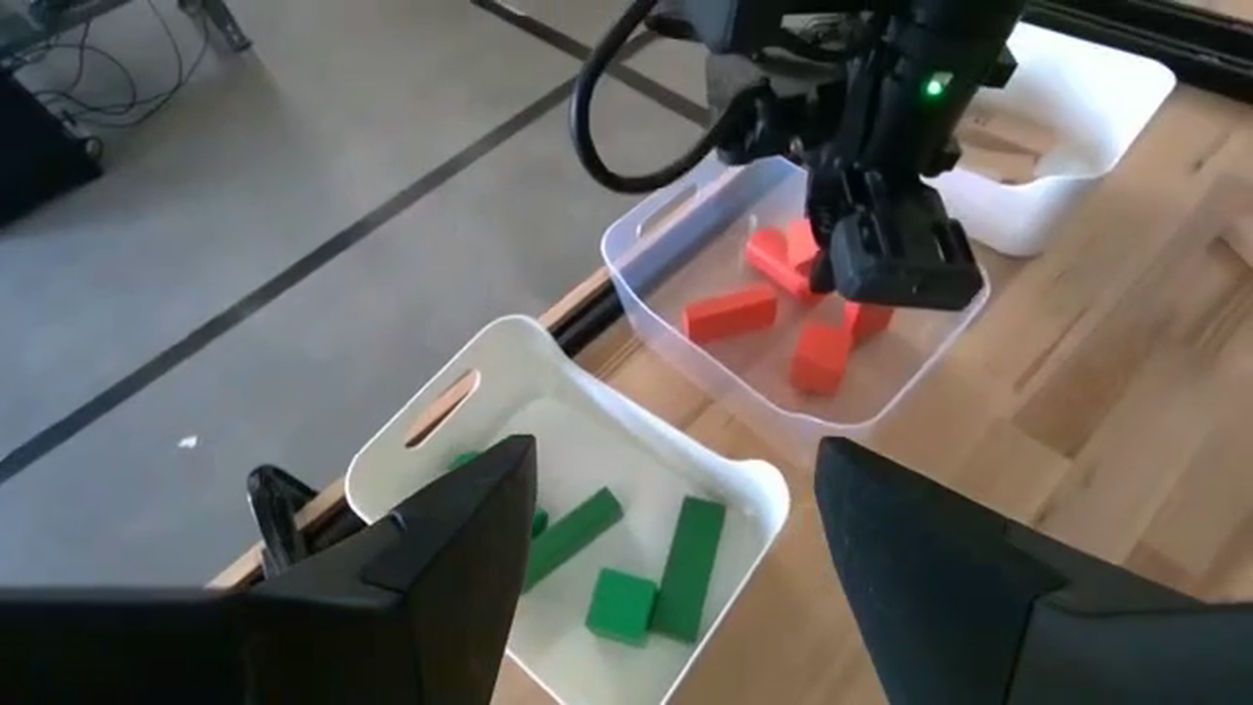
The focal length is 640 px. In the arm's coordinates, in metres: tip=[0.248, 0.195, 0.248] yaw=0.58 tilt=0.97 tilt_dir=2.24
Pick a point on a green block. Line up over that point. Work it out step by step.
Green block: at (701, 517)
Where the gripper would land: (718, 690)
Error right in the picture: about -0.002 m
Error up in the picture: about 0.084 m
Picture right, in the arm's axes = (cos(yaw), sin(yaw)) = (cos(0.58), sin(0.58)) = (0.836, 0.548)
Picture up, in the arm's axes = (-sin(yaw), cos(yaw)) = (-0.548, 0.836)
Move = error right * picture right + error up * picture up = -0.002 * (0.836, 0.548) + 0.084 * (-0.548, 0.836) = (-0.048, 0.069) m
Target = tip + move = (0.248, 0.195) + (-0.048, 0.069) = (0.200, 0.264) m
Distance to move = sqrt((-0.048)^2 + 0.069^2) = 0.084 m
Already lined up (within 0.02 m)? 0.084 >= 0.02, so no
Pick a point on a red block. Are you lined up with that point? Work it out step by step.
Red block: at (719, 316)
Where the gripper would land: (718, 690)
Error right in the picture: about 0.018 m
Error up in the picture: about 0.217 m
Picture right, in the arm's axes = (cos(yaw), sin(yaw)) = (cos(0.58), sin(0.58)) = (0.836, 0.548)
Picture up, in the arm's axes = (-sin(yaw), cos(yaw)) = (-0.548, 0.836)
Move = error right * picture right + error up * picture up = 0.018 * (0.836, 0.548) + 0.217 * (-0.548, 0.836) = (-0.104, 0.191) m
Target = tip + move = (0.248, 0.195) + (-0.104, 0.191) = (0.144, 0.386) m
Distance to move = sqrt((-0.104)^2 + 0.191^2) = 0.217 m
Lined up (within 0.02 m)? 0.217 >= 0.02, so no
